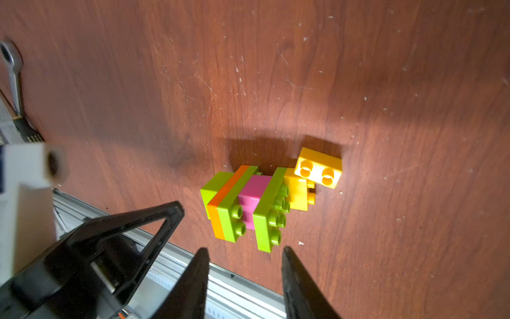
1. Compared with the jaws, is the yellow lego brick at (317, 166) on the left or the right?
right
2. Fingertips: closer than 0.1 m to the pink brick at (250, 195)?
yes
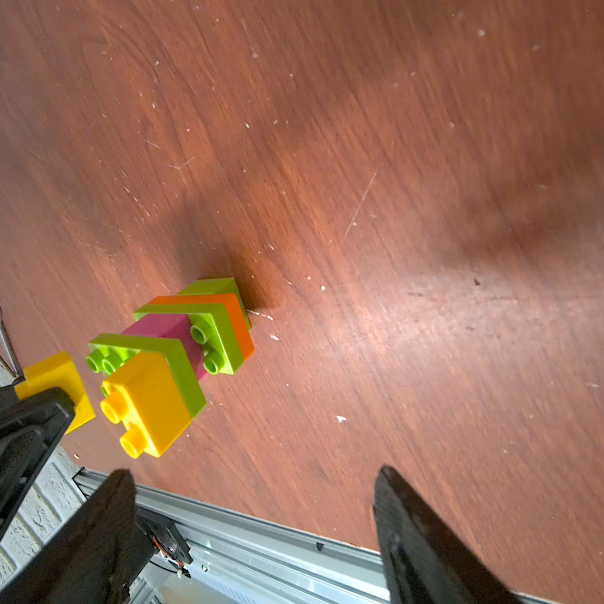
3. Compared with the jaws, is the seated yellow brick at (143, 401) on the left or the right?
left
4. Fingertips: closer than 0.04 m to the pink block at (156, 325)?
no
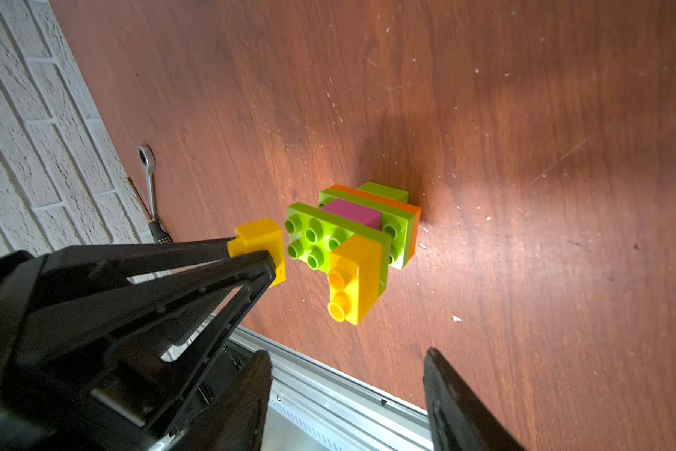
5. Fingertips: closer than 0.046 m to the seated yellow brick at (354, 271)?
yes
